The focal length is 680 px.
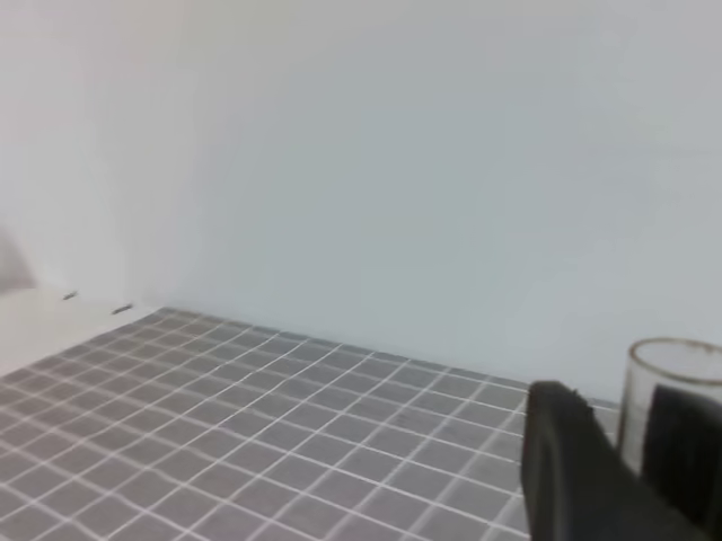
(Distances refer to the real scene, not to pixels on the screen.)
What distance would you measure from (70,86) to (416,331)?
1.962 feet

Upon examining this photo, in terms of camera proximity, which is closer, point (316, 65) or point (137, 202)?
point (316, 65)

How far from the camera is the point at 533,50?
0.577 m

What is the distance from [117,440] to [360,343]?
0.289m

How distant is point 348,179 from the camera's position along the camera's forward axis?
73.2 cm

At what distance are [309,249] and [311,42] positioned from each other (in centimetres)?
22.7

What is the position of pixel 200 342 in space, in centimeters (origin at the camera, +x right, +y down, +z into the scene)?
(-18.4, 6.5, 85.1)

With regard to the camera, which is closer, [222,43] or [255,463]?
[255,463]

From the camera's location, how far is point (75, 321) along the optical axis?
0.982 metres

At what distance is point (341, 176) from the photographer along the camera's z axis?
0.735m

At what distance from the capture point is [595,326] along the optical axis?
0.628m

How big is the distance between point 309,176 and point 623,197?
33.2 centimetres

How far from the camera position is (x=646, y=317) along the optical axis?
596 millimetres

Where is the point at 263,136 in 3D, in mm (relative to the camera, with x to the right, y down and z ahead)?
(-97, -174, 780)

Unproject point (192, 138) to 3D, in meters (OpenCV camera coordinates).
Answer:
(-0.193, -0.187, 0.848)

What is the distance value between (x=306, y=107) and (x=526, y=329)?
0.325 meters

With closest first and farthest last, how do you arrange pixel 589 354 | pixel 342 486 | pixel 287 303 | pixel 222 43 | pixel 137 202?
1. pixel 342 486
2. pixel 589 354
3. pixel 222 43
4. pixel 287 303
5. pixel 137 202

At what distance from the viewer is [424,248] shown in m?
0.705

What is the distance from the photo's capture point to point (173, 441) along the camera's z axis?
624 millimetres

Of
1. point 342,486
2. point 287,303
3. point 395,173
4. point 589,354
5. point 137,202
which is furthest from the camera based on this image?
point 137,202

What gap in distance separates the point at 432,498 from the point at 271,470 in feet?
0.448

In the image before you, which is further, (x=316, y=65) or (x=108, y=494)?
(x=316, y=65)

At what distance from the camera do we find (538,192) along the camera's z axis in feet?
2.022
